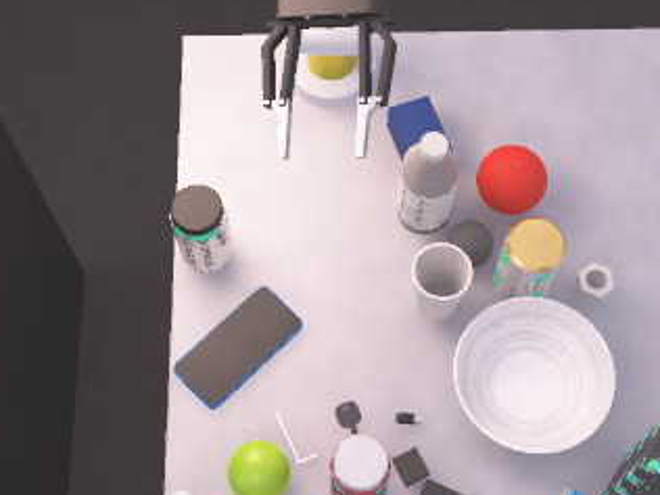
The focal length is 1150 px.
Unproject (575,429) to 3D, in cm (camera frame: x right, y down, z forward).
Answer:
(27.0, 20.0, 126.9)

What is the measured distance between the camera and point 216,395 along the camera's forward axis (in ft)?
4.284

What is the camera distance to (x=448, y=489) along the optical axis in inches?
49.15

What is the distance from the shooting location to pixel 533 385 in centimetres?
131.3

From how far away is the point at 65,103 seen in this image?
8.052ft

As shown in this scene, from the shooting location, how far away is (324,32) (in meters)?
1.331

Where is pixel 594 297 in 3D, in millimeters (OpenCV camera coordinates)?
(309, 58, 1343)

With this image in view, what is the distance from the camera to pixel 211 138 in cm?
144.2

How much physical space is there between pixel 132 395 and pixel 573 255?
109.8 centimetres

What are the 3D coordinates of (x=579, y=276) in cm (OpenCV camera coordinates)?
(29.3, 3.4, 134.6)

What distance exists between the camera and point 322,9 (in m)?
1.013

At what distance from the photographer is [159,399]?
7.228 feet

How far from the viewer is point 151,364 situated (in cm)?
223.0
